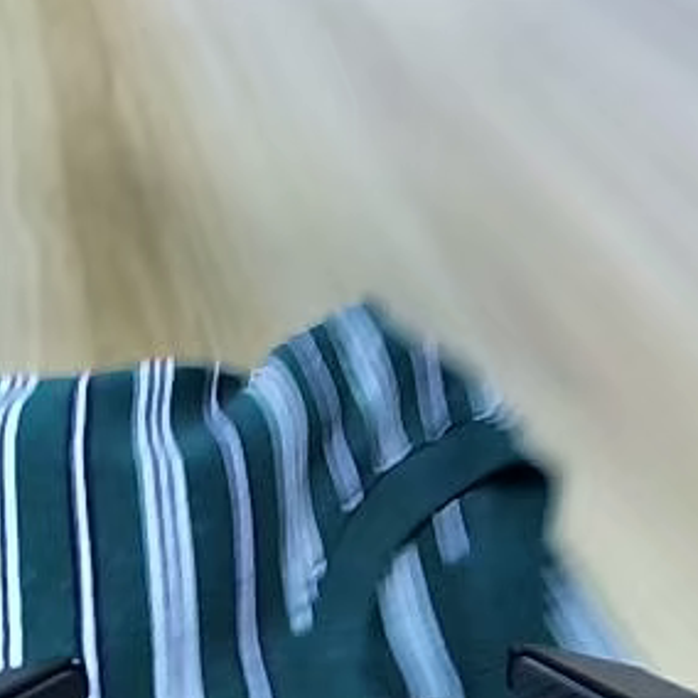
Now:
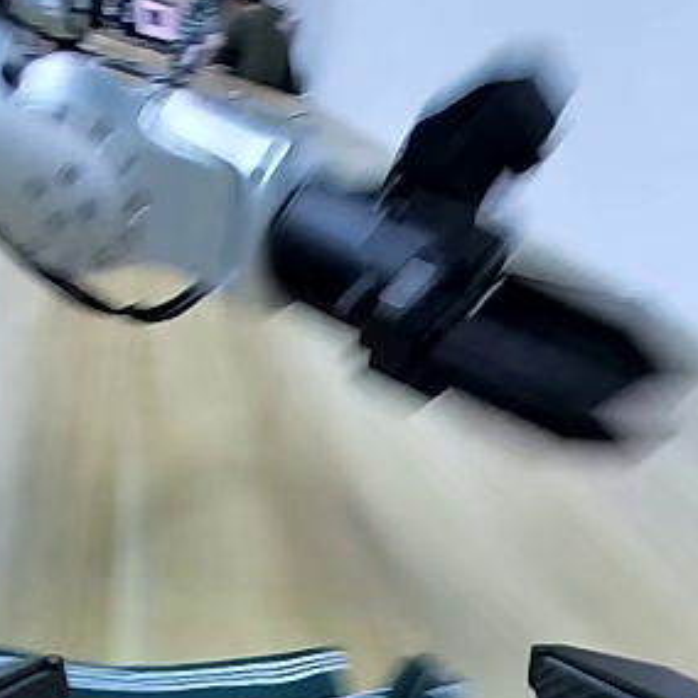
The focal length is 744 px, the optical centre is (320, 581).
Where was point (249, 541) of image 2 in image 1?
[57, 339]
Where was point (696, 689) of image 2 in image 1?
on the gripper
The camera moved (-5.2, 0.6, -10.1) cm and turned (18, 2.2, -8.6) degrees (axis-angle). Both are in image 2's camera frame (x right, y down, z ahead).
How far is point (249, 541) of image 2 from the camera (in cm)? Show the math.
Same point in image 1: (57, 339)
Lens distortion: small
With the camera's turn undone = (57, 339) rotated by (-18, -2.2, 8.6) degrees = (61, 542)
Parallax in x = 61 - 249 = -188 px
Pixels from centre = 61 - 320 = -259 px
Depth = (focal length * move right - pixels from centre * move ahead) / parallax = (744 * (-5.2) - (-259) * (-10.1)) / (-188) = (-3868.8 - 2615.9) / (-188) = -6484.7 / (-188) = 34.5 cm
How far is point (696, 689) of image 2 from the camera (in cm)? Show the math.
Same point in image 1: it moves with the camera, so can't triangulate
Depth by eye ≈ 7.4 cm
